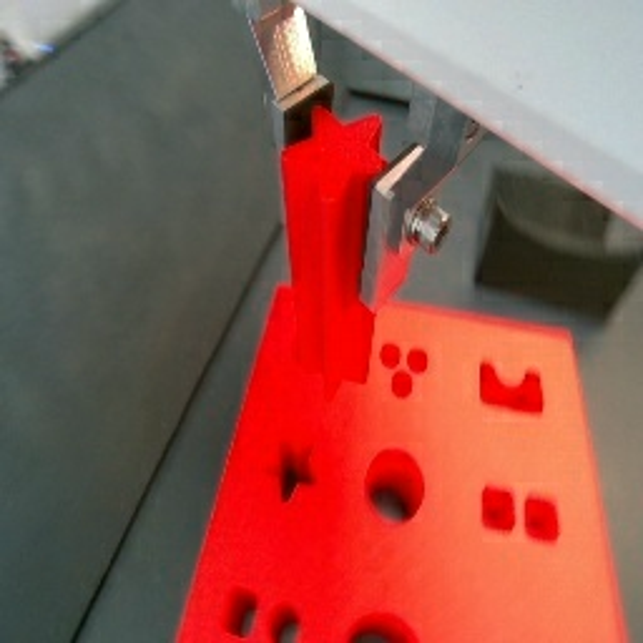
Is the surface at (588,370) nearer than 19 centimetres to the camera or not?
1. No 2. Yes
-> 1.
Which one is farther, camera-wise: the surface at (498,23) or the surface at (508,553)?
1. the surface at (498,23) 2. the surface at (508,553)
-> 2.
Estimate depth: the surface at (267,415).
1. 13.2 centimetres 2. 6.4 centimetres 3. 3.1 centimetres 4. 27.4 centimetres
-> 4.
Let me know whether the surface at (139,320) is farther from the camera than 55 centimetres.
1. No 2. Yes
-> 1.
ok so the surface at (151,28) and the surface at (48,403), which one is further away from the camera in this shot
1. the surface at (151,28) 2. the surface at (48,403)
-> 1.
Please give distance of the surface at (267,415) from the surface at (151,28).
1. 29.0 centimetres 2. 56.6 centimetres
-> 1.
